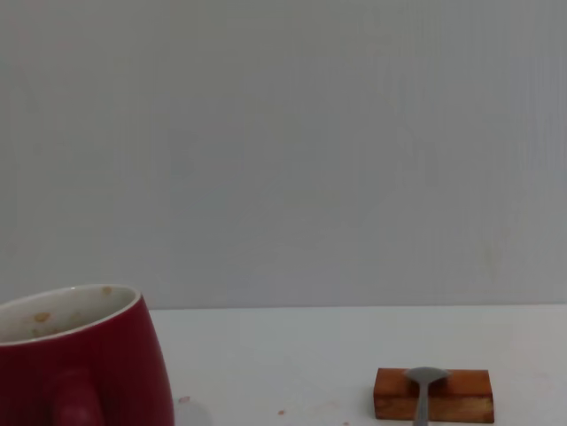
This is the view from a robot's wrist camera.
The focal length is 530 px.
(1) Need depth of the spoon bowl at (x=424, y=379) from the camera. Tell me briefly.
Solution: The camera is 28.6cm from the spoon bowl at (x=424, y=379).
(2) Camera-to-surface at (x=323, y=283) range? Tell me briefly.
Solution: About 45.9cm.
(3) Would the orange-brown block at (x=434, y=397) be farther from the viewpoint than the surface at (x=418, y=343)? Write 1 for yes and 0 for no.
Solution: 0
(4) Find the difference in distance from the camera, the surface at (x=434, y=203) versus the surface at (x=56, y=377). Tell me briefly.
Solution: 20.7cm behind.
